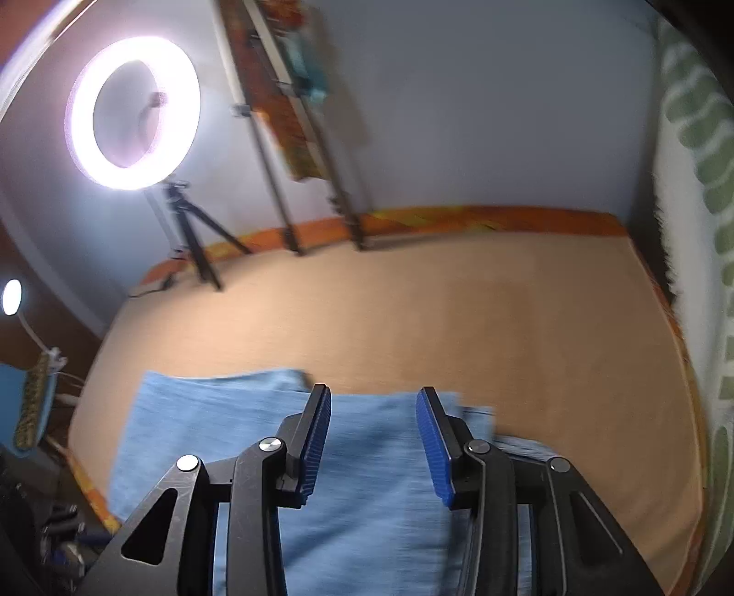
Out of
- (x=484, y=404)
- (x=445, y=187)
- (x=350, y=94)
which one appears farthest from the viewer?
(x=445, y=187)

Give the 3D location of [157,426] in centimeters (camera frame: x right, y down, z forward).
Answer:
(-27.3, 14.5, 26.8)

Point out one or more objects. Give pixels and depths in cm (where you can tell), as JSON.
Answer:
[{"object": "ring light", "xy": [133, 112]}, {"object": "bed", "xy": [504, 321], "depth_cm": 26.5}]

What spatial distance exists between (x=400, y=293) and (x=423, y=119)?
0.780 feet

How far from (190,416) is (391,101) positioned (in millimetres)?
463

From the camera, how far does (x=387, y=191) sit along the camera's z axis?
1.335 feet

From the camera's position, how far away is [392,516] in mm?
159

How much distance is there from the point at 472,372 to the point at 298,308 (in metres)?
0.222

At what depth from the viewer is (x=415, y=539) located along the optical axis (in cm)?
14.3

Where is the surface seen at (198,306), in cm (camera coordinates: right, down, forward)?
(-28.9, -1.4, 42.0)

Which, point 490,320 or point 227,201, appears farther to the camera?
point 227,201

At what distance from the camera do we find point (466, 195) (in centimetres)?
38.5

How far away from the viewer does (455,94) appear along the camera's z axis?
26.2cm

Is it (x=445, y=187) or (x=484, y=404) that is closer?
(x=484, y=404)

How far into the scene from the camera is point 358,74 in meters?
0.261

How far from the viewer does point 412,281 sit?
33.2 cm

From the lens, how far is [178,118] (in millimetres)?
248

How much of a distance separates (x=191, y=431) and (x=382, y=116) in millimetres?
456
